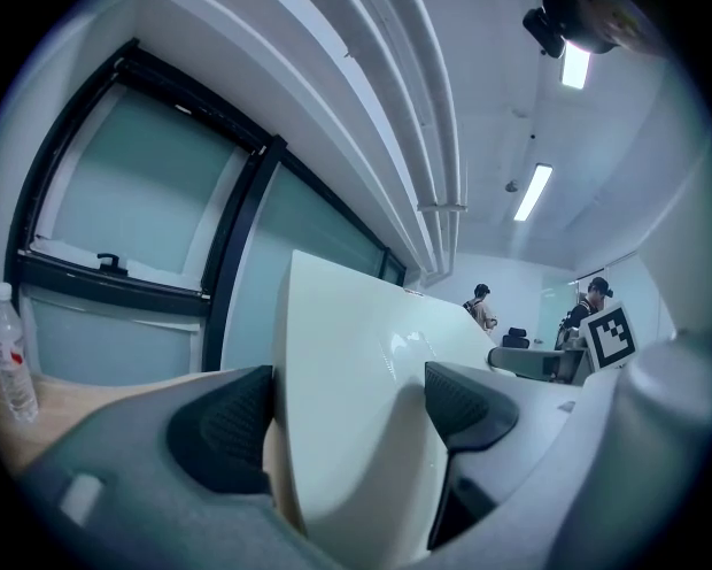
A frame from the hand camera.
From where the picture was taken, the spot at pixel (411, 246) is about 84.2 in away.
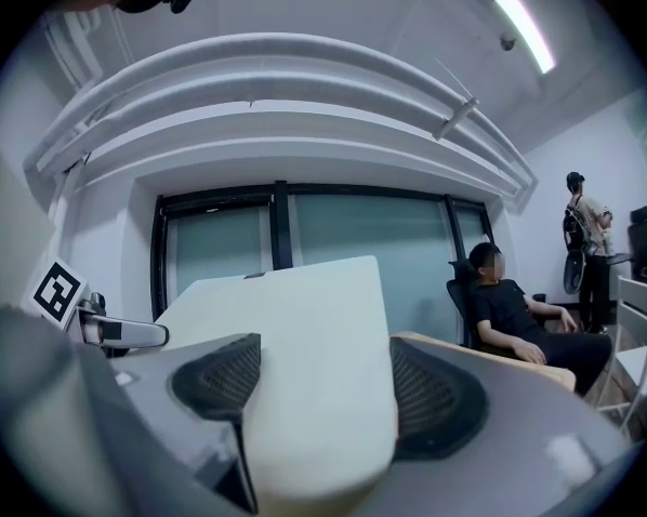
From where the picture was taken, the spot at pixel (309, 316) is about 4.5 in away.
